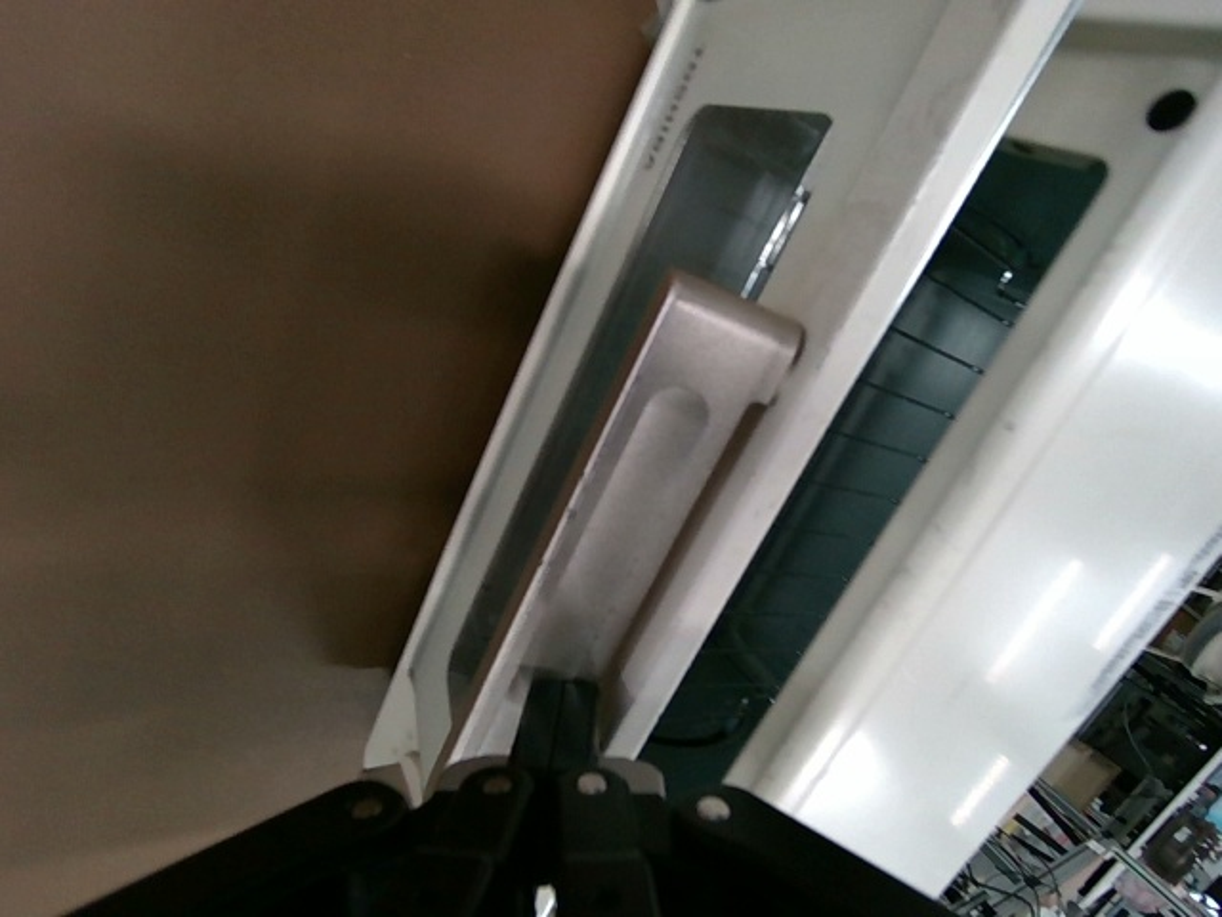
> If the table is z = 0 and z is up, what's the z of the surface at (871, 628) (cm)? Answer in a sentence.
It's 20.5cm up.
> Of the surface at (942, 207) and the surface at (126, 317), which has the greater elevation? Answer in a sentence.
The surface at (942, 207) is higher.
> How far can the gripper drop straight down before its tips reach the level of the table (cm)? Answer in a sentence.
The tips are 18.3cm up.
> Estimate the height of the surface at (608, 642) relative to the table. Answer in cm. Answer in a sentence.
Its height is 18.4cm.
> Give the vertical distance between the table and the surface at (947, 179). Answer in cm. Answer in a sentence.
Its height is 18.2cm.
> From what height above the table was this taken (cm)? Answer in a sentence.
The camera is at 26.9cm.
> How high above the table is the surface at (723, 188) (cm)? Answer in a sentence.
It's 9.0cm up.
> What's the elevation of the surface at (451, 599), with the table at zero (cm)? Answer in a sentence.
It's 4.3cm up.
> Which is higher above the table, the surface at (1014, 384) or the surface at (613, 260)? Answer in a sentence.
The surface at (1014, 384) is higher.
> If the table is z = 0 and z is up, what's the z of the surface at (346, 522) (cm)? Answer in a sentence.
It's 0.0cm up.
